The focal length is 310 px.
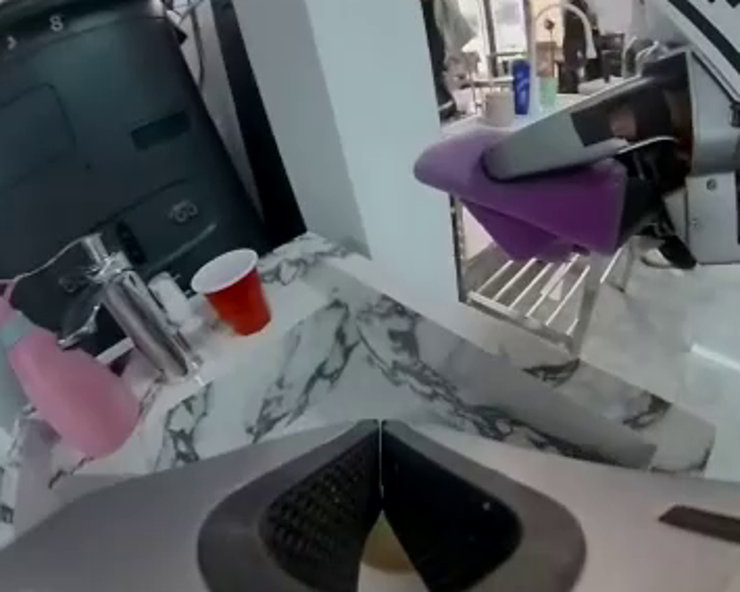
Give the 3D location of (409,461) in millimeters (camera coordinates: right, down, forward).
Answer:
(12, 51, 91)

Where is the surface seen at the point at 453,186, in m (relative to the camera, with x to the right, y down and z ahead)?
(0.053, -0.069, 0.189)

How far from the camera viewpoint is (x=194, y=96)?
517 mm

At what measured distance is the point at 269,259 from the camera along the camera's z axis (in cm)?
39.1

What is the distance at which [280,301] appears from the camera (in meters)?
0.381

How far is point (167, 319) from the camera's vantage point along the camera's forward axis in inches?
11.16

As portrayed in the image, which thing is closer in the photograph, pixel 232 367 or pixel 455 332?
pixel 455 332

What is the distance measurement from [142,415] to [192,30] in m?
0.987

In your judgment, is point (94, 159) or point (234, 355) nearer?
point (234, 355)

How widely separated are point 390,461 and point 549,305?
107.5 cm

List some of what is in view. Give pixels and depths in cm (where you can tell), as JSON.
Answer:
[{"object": "black bin", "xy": [65, 142]}, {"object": "faucet", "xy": [138, 313], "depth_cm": 25.6}]

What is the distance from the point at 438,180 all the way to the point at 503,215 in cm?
4.7

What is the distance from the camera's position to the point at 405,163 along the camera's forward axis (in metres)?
0.478

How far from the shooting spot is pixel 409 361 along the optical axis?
12.81 inches

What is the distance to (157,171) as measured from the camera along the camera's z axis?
1.583ft

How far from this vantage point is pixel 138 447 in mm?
269

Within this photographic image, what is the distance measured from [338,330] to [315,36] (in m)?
0.367

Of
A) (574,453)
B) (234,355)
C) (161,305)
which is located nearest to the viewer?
(574,453)
